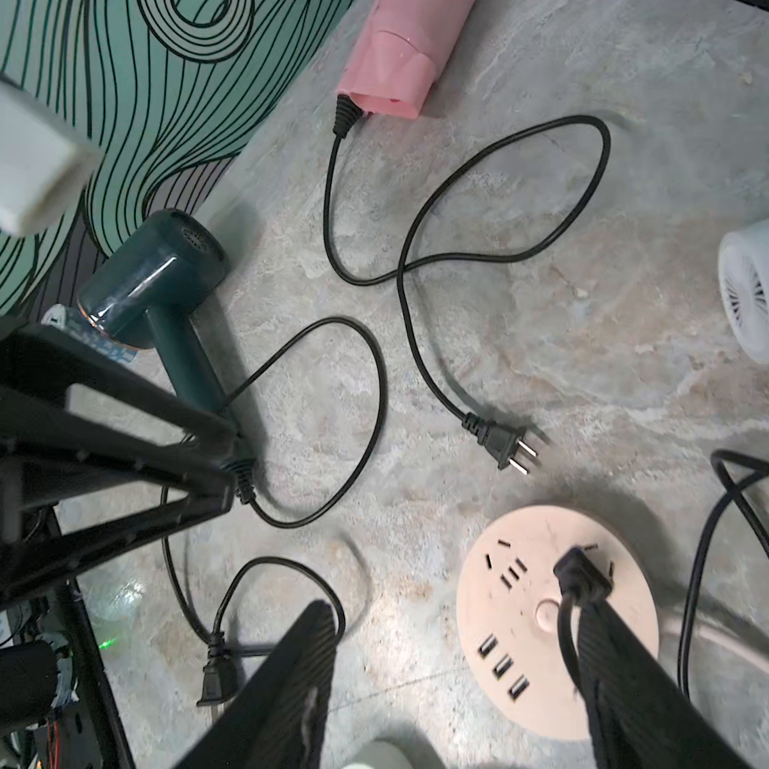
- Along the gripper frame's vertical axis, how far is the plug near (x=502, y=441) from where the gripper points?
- Shift 6.8cm down.
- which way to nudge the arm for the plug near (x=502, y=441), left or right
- The plug near (x=502, y=441)? right.
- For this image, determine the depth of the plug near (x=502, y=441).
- Roughly 27.6cm.
